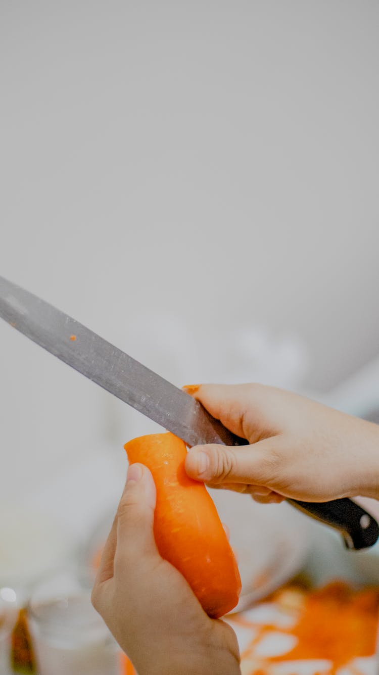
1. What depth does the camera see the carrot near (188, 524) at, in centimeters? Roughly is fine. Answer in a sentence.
The carrot near (188, 524) has a depth from the camera of 37 cm.
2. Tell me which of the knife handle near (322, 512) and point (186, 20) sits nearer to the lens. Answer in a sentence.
Between point (186, 20) and the knife handle near (322, 512), the nearer to the camera turns out to be the knife handle near (322, 512).
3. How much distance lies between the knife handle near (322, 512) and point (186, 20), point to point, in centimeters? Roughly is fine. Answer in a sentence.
In the real scene, the knife handle near (322, 512) and point (186, 20) are separated by 41 cm, point to point.
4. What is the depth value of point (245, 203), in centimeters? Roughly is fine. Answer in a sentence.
The camera sees point (245, 203) at a depth of 65 cm.
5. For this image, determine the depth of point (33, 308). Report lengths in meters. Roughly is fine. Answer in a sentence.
Seen from the camera, point (33, 308) lies at a depth of 0.37 m.
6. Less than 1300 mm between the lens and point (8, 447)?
yes
